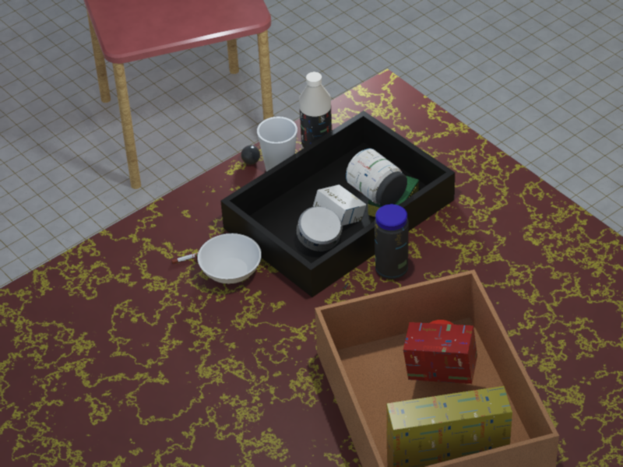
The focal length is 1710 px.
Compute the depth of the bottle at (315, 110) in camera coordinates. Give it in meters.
3.40
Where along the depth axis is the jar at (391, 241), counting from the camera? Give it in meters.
3.16
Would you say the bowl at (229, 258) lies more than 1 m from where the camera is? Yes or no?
yes
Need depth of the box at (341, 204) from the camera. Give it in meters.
3.31
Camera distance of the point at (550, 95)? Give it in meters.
4.82
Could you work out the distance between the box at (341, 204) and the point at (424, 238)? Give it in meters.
0.17
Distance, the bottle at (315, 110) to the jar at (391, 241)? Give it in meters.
0.38
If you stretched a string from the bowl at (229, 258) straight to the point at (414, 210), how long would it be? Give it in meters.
0.37
